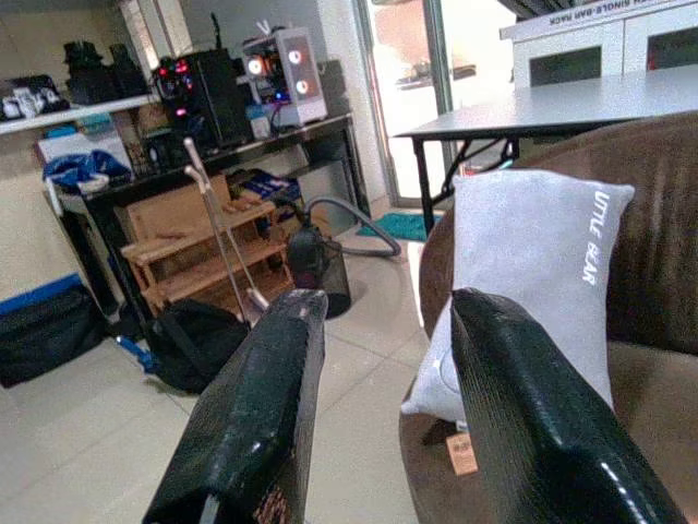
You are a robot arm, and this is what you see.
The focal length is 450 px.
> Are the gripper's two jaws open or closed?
Open
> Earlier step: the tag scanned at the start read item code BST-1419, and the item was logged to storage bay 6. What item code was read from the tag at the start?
The item code read from the tag was BST-1419.
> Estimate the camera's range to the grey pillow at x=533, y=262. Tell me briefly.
614 mm.
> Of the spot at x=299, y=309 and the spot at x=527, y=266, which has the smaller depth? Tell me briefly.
The closer one is the spot at x=299, y=309.
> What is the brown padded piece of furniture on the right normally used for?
Sitting on
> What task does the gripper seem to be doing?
Handling a pillow on a seat
